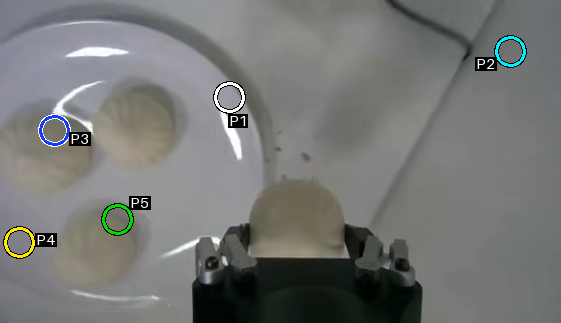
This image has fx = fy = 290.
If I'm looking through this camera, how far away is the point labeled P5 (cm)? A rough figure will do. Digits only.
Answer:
36
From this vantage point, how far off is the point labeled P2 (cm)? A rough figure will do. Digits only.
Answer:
39
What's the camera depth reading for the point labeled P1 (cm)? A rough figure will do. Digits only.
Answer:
36
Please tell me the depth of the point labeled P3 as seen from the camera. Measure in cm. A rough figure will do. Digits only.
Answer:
32
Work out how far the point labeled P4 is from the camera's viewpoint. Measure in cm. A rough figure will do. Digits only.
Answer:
33
